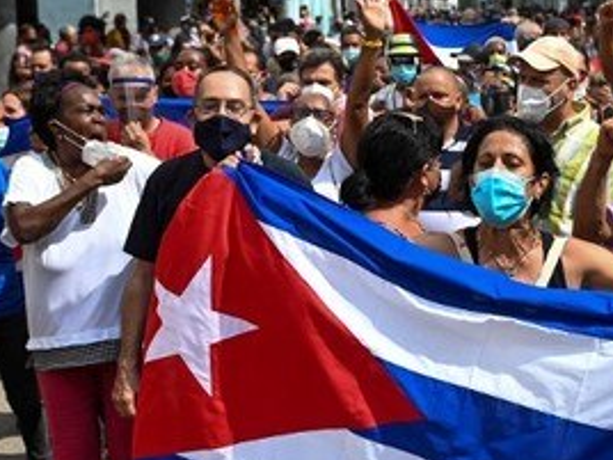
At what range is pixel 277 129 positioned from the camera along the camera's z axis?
6301 mm

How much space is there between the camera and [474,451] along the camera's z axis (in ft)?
11.6

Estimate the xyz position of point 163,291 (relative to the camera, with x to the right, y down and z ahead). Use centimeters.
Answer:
(-43, 19, 416)

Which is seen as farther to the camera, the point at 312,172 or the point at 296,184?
the point at 312,172

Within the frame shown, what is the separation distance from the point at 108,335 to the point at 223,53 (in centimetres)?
377

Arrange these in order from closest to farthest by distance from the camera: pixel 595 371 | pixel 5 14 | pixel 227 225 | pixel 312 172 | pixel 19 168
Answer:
pixel 595 371, pixel 227 225, pixel 19 168, pixel 312 172, pixel 5 14

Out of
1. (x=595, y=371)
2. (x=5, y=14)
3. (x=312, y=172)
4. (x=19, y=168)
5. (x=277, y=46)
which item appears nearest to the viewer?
(x=595, y=371)

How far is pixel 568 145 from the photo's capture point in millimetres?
5774

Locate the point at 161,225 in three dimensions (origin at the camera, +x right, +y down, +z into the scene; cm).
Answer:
(-48, -2, 455)

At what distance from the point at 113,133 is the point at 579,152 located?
2.00m

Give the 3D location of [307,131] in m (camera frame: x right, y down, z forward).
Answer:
(0.01, -0.41, 5.46)

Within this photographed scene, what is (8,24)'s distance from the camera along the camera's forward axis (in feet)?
56.4

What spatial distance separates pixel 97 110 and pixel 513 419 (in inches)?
81.4

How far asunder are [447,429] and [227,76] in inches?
77.5

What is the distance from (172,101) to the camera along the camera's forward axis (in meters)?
8.49

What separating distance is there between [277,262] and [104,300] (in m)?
1.05

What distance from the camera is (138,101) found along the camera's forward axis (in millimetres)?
5455

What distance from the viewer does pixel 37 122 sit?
4.89m

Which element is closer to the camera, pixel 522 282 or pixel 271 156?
pixel 522 282

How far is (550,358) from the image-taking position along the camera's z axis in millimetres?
3504

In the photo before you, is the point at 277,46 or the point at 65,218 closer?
the point at 65,218

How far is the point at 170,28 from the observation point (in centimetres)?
2248

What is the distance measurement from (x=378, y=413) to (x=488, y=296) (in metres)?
0.46
